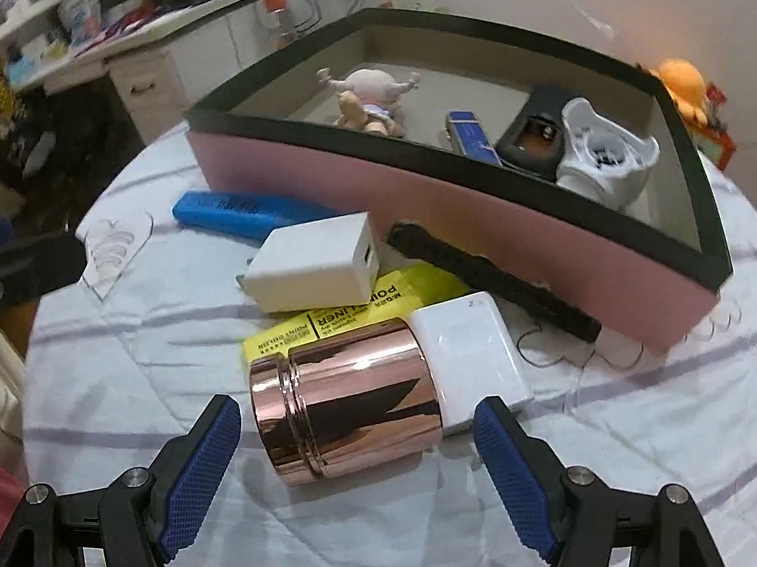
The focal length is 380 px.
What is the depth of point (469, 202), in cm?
13.8
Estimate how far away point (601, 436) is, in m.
0.118
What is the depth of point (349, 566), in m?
0.104
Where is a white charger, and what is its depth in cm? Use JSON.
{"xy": [313, 262], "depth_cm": 14.0}
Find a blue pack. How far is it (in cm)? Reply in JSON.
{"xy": [472, 134], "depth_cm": 19.8}
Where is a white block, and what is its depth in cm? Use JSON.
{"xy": [475, 350], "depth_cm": 12.9}
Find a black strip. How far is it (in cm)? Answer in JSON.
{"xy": [490, 283], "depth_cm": 14.4}
